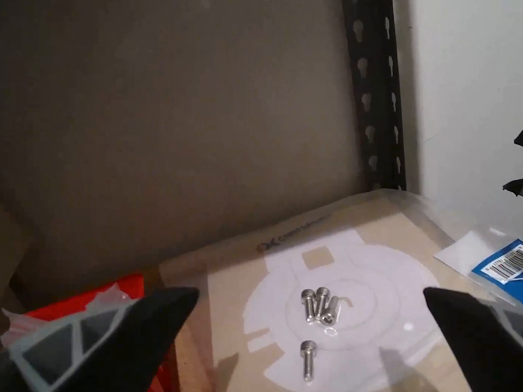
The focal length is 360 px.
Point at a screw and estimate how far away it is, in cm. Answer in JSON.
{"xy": [308, 348], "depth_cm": 20.9}
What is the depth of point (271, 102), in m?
0.38
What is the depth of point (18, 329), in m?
0.17
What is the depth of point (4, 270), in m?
0.27
